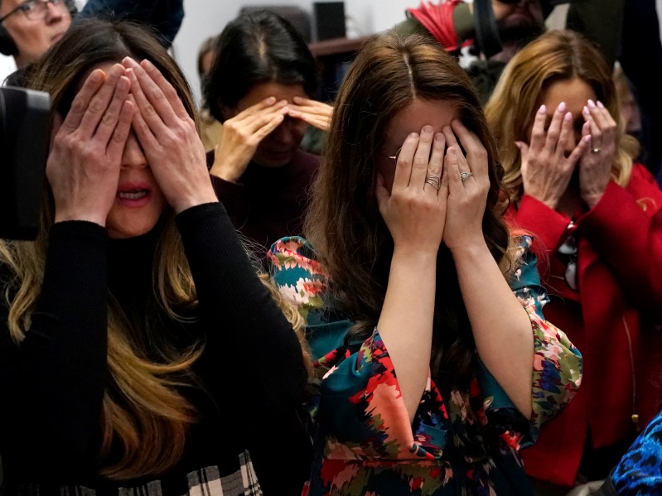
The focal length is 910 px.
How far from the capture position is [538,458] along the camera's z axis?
1.62 m

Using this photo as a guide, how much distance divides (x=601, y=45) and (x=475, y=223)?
1029 mm

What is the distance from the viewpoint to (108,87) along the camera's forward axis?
1.10 meters

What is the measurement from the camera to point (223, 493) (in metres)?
1.14

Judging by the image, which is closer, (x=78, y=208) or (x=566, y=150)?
(x=78, y=208)

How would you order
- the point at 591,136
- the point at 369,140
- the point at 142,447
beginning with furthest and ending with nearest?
the point at 591,136 → the point at 369,140 → the point at 142,447

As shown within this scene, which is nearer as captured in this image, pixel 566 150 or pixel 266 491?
pixel 266 491

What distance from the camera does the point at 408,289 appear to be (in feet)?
3.87

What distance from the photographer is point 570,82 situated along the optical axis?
69.0 inches

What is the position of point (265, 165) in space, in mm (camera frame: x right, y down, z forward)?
(-136, -172, 1900)

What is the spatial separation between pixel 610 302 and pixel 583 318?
0.21ft

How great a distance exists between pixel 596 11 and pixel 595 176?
539mm

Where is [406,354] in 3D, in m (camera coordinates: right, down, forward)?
(0.09, 0.13, 1.14)

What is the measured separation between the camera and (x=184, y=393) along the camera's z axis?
44.4 inches

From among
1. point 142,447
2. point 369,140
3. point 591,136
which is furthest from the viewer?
point 591,136

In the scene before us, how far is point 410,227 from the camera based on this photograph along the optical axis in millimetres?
1223

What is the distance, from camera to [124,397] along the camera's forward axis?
109 cm

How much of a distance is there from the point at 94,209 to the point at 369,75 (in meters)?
0.43

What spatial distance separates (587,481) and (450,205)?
2.35 feet

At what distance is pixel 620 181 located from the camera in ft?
5.98

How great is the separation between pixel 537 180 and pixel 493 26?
46cm

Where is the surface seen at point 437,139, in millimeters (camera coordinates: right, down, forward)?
(144, -148, 1239)

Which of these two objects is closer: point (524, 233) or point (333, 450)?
point (333, 450)
